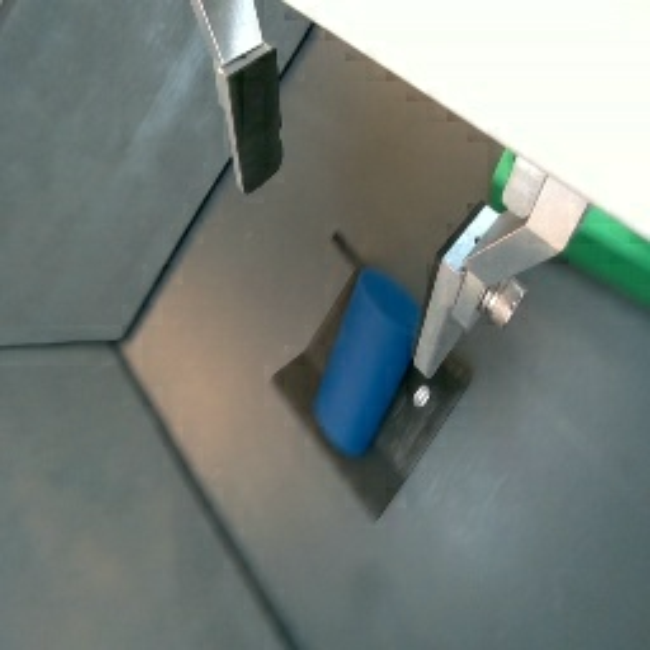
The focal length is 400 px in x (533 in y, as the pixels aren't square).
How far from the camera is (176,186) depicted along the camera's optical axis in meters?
0.407

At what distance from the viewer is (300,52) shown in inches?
15.98

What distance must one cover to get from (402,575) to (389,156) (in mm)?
269

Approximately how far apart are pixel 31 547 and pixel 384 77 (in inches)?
17.24

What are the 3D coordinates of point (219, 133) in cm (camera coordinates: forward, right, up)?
(40.3, -10.0, 14.7)

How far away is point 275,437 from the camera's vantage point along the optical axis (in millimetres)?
366

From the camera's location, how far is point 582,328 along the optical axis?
292 mm

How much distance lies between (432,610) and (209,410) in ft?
0.784

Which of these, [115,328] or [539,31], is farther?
[115,328]

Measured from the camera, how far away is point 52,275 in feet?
1.333

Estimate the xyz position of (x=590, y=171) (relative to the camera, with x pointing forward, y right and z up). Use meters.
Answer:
(0.063, 0.044, 0.019)

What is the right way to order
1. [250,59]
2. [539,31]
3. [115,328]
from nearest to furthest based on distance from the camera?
[539,31] → [250,59] → [115,328]

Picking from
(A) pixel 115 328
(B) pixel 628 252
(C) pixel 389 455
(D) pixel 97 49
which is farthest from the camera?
(A) pixel 115 328

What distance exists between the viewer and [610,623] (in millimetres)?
266

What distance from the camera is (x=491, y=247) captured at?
0.337 feet

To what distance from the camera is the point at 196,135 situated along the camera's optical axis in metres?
0.399

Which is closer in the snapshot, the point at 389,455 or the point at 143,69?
the point at 389,455

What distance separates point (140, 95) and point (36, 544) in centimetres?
31.6

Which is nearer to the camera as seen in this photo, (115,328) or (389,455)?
(389,455)

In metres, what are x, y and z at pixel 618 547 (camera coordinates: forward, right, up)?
(0.270, 0.206, -0.115)

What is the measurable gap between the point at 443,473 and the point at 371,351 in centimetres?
11.1

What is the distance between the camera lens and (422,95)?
357mm

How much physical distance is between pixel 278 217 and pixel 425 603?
0.936ft
